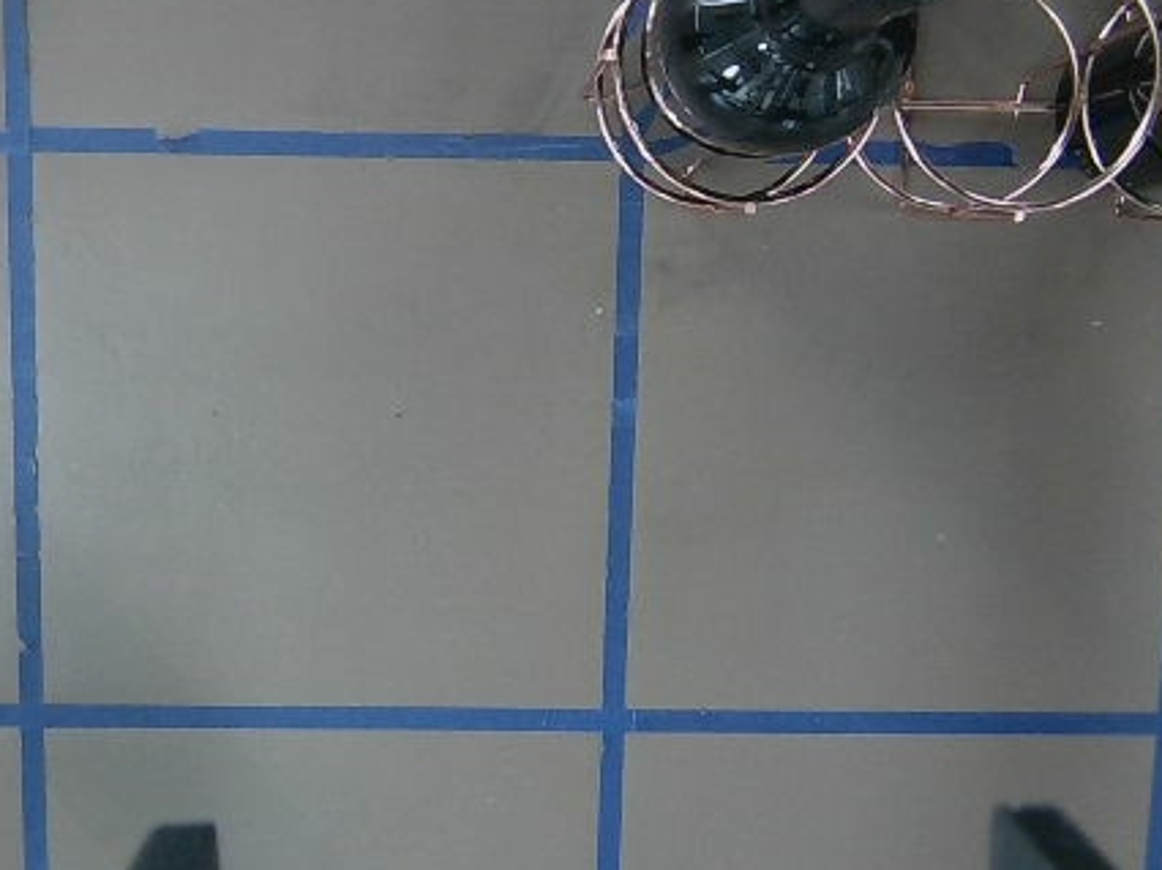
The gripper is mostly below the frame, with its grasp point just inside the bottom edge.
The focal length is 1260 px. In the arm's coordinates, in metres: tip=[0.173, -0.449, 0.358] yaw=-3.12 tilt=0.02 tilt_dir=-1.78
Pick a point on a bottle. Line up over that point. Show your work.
Bottle: pixel (784, 9)
Spot straight below the gripper: (530, 456)
Gap right in the picture ~ 0.061 m
Gap up in the picture ~ 0.139 m
Picture right, in the arm's axes = (cos(yaw), sin(yaw)) = (cos(-3.12), sin(-3.12)) = (-1.000, -0.022)
Picture up, in the arm's axes = (-sin(yaw), cos(yaw)) = (0.022, -1.000)
Move = gap right * picture right + gap up * picture up = 0.061 * (-1.000, -0.022) + 0.139 * (0.022, -1.000) = (-0.058, -0.140) m
New position = tip + move = (0.173, -0.449) + (-0.058, -0.140) = (0.115, -0.589) m
Length of the move = sqrt((-0.058)**2 + (-0.140)**2) = 0.152 m
Lined up already (within 0.02 m)? 0.152 >= 0.02, so no
